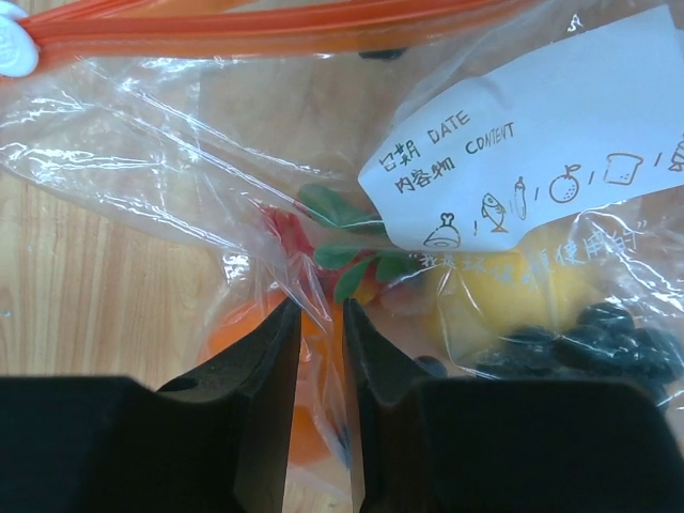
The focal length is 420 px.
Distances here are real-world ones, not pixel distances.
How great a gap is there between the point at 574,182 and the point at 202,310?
18.5 centimetres

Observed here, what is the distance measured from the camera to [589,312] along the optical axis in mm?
206

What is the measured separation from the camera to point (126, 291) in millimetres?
217

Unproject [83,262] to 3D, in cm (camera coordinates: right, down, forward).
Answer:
(-13.0, 0.4, 21.1)

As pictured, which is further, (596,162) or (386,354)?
(596,162)

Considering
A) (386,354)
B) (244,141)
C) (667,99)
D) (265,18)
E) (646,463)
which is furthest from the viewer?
(244,141)

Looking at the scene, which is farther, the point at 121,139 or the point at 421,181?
the point at 121,139

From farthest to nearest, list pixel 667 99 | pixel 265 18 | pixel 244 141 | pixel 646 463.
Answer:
pixel 244 141 > pixel 265 18 > pixel 667 99 > pixel 646 463

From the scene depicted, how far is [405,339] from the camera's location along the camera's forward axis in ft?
0.681

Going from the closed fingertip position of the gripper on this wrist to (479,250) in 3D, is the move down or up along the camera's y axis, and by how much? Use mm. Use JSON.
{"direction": "up", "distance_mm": 21}

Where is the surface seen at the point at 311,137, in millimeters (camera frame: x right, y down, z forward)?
(-14, -59, 210)

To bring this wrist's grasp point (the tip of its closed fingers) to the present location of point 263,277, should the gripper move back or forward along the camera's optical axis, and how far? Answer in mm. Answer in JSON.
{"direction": "forward", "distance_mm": 65}

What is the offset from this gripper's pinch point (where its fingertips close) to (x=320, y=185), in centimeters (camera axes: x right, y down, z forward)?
(-0.3, -5.4, 5.9)

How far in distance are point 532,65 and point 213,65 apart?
0.142 m

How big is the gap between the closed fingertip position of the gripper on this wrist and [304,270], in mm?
47

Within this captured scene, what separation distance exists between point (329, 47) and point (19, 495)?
0.676 feet

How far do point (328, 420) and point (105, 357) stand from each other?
0.455ft

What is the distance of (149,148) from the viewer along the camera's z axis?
200 mm

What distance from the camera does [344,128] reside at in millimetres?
211

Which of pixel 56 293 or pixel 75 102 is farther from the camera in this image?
pixel 56 293

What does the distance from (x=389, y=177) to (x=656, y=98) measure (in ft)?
0.266

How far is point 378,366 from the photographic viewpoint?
8.6cm

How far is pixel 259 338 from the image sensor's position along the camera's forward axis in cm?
10.4

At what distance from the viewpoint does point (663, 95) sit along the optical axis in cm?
12.0

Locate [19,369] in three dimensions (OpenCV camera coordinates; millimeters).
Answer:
(-171, 62, 220)

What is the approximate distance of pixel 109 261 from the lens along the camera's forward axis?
0.212 metres
